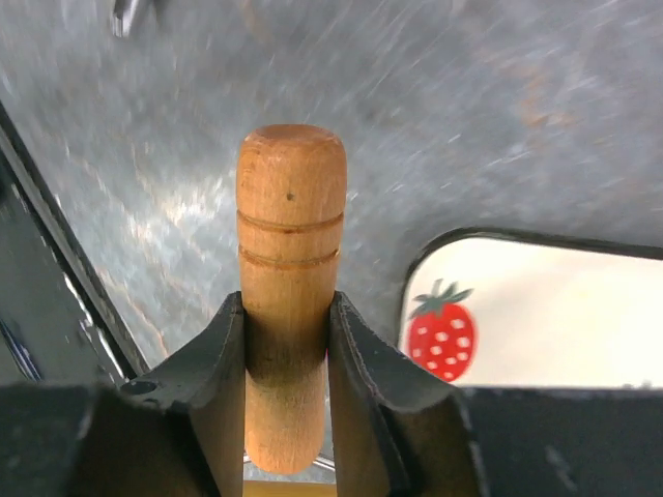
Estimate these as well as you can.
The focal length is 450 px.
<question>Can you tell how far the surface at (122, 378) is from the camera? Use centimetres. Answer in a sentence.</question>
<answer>Along the camera's viewing axis, the surface at (122, 378) is 30.4 centimetres out.</answer>
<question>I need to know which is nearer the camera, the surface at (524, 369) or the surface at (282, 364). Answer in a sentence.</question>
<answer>Depth-wise, of the surface at (524, 369) and the surface at (282, 364), the nearer is the surface at (282, 364).</answer>
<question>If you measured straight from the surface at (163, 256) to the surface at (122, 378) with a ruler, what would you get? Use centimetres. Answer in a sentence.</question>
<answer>The real-world distance between the surface at (163, 256) and the surface at (122, 378) is approximately 9.3 centimetres.</answer>
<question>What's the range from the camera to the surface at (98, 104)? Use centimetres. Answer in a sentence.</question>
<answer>The range from the camera to the surface at (98, 104) is 29.2 centimetres.</answer>
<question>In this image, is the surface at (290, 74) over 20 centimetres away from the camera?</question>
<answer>Yes</answer>
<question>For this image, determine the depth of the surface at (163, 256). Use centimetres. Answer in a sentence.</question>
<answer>The depth of the surface at (163, 256) is 29.7 centimetres.</answer>
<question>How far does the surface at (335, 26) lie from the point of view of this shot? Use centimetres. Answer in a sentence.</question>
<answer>The range from the camera to the surface at (335, 26) is 28.1 centimetres.</answer>
